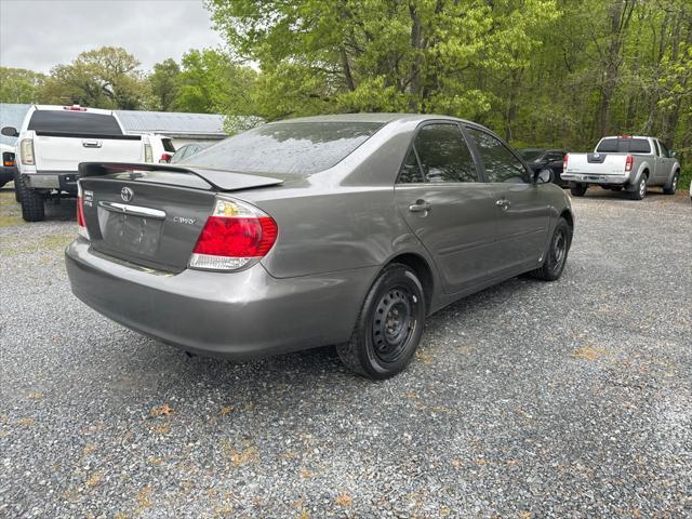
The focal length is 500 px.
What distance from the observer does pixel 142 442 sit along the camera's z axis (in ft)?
7.86

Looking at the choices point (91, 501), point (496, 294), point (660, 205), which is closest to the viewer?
point (91, 501)

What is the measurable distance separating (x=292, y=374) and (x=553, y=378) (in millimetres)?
1605

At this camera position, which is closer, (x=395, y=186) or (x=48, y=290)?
(x=395, y=186)

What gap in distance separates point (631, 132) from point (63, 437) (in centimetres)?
2743

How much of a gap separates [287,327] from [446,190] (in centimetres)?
157

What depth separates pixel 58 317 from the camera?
409 cm

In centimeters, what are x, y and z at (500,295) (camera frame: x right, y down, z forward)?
(147, 34, 477)

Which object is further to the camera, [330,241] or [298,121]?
[298,121]

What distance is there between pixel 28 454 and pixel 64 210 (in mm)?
9580

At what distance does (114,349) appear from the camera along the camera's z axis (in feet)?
11.2

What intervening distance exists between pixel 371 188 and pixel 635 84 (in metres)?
17.0

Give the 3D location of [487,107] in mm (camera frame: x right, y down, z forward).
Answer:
(4467, -4809, 15867)

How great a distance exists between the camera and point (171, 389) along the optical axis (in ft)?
9.48

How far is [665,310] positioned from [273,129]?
3736 millimetres

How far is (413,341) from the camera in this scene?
318 cm

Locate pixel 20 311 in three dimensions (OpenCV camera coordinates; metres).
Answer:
(-2.76, 0.44, 4.24)

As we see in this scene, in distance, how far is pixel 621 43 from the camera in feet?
68.2

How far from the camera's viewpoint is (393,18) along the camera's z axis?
14875 millimetres

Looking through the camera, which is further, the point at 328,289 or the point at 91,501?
the point at 328,289

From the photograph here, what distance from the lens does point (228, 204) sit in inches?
88.6

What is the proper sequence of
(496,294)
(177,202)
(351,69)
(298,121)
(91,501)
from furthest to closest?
(351,69) > (496,294) > (298,121) > (177,202) > (91,501)

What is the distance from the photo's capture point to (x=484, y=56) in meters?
16.2
